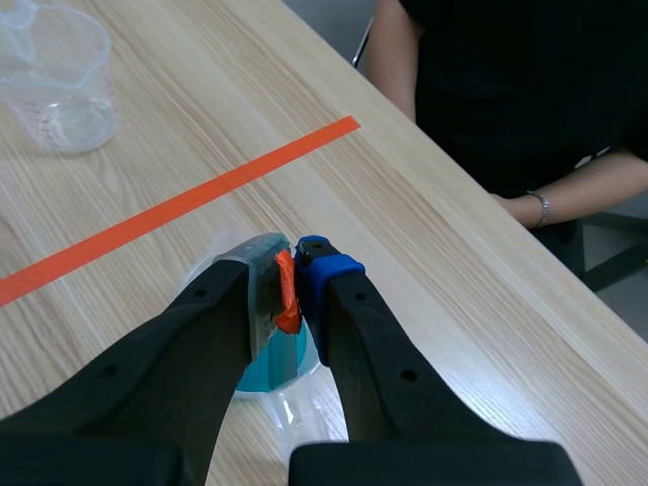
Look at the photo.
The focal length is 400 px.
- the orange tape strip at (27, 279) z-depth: 11 inches
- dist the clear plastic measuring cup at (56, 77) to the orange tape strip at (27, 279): 8 inches
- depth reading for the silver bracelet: 23 inches
